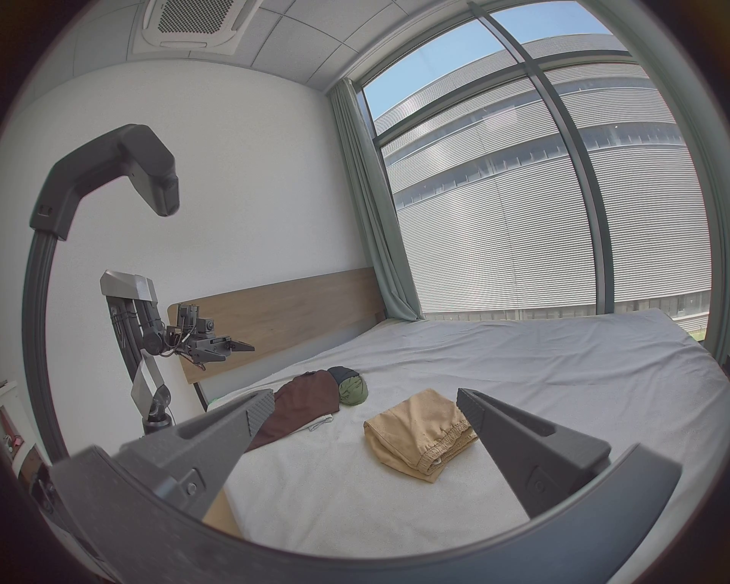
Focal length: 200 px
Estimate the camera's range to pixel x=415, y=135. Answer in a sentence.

From the look of it, pixel x=415, y=135 is 1330 mm from the camera.

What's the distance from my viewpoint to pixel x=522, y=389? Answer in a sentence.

In camera coordinates, pixel x=522, y=389 has a depth of 465 mm.

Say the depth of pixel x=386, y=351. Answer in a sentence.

Relative to the camera, pixel x=386, y=351 sits at a depth of 1033 mm.

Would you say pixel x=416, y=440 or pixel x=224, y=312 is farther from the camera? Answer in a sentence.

For pixel x=416, y=440 versus pixel x=224, y=312, the deeper object is pixel x=224, y=312.

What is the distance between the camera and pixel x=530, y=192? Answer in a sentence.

The estimated depth of pixel x=530, y=192 from the camera is 918 mm.

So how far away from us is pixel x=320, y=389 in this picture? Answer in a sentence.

The distance from the camera to pixel x=320, y=389 is 693 mm.

